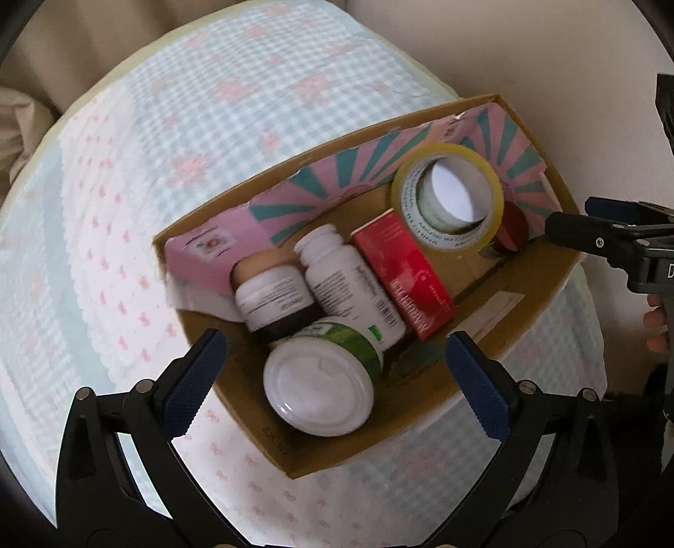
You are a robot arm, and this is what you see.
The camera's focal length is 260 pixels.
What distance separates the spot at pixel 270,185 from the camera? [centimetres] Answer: The distance from the camera to the spot at pixel 270,185 is 15.6cm.
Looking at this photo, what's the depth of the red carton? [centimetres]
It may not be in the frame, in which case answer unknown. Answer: From the viewpoint of this photo, the red carton is 19.8cm away.
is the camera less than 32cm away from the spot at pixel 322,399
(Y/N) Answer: Y
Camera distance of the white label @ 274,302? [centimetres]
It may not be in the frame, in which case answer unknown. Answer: Seen from the camera, the white label @ 274,302 lies at a depth of 17.9cm.
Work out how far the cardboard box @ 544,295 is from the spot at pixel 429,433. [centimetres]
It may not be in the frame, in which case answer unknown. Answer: Between the cardboard box @ 544,295 and the spot at pixel 429,433, the distance is 17.1cm.
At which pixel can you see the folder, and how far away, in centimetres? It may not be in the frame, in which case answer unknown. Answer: unknown
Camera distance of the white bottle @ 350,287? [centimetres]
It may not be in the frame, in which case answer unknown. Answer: The camera sees the white bottle @ 350,287 at a depth of 19.0cm.
